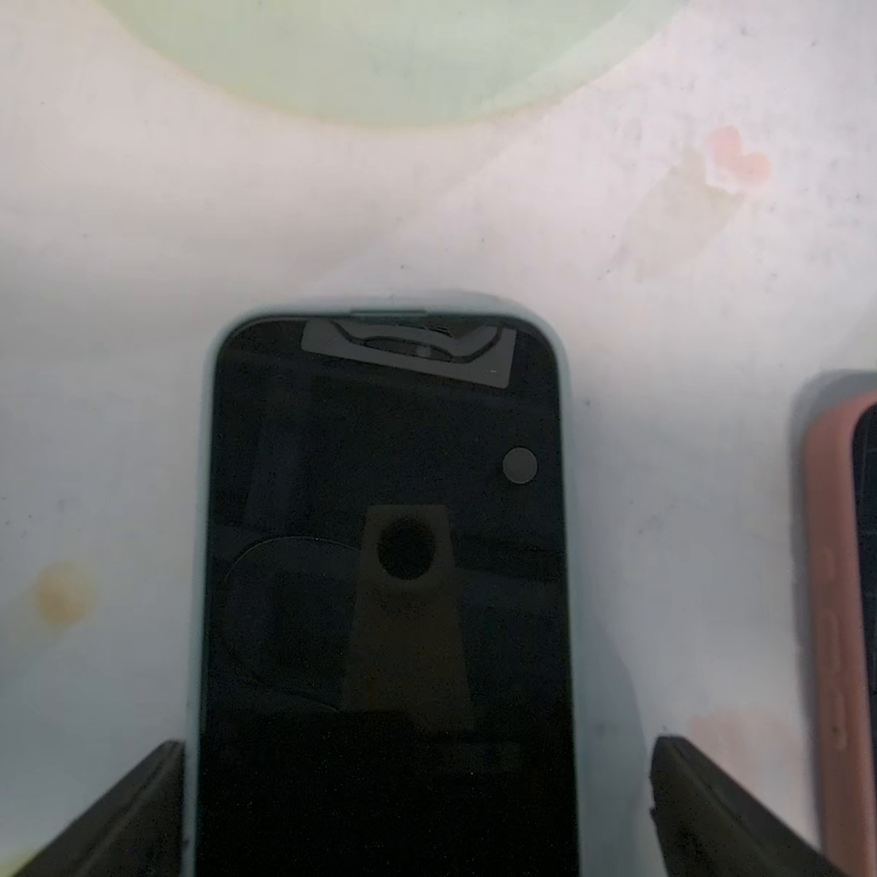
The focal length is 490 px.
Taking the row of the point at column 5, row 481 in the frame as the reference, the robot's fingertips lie below it.
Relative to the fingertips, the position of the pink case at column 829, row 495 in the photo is higher.
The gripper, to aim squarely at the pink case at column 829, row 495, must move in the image up.
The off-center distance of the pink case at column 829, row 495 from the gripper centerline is 0.08 m to the right.
